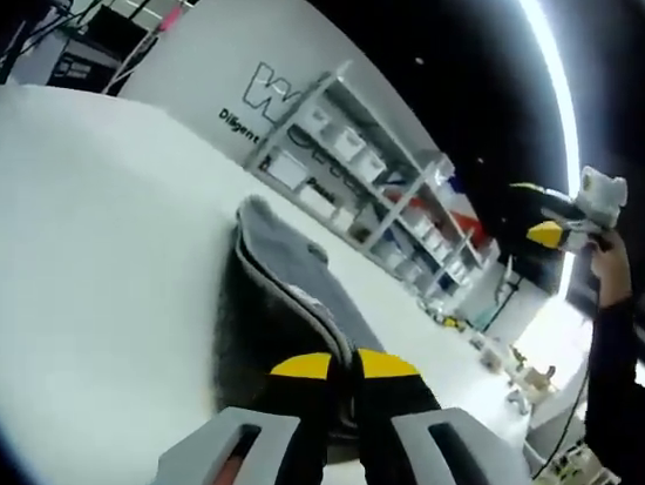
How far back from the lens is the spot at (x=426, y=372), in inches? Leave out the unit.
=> 13
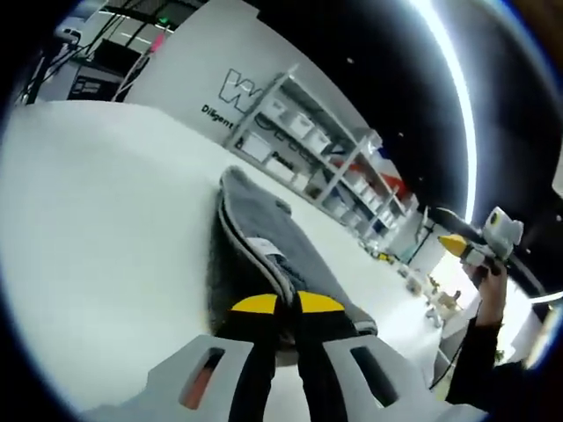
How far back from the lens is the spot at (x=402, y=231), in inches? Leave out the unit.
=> 196
